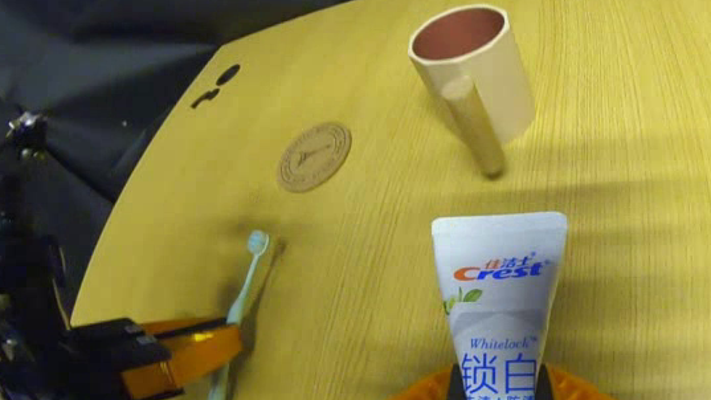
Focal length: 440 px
### Say the depth of the toothpaste near 498,290. Reply in plain English.
5.2 inches from the camera.

### Say the depth of pixel 683,90. Reply in plain English.
10.2 inches from the camera.

### Say the depth of pixel 295,57. Reply in plain English.
24.8 inches from the camera.

### Say the depth of pixel 277,349. Reply in plain English.
13.2 inches from the camera.

### Say the depth of pixel 291,143. Reply in plain English.
19.1 inches from the camera.

### Say the depth of pixel 297,182. Reply in plain English.
17.2 inches from the camera.

### What depth would a depth sensor at the camera report for pixel 411,195? Reply in plain English.
I'd say 13.7 inches.

### Depth to pixel 705,355, please. Reply in plain English.
Its depth is about 6.4 inches.

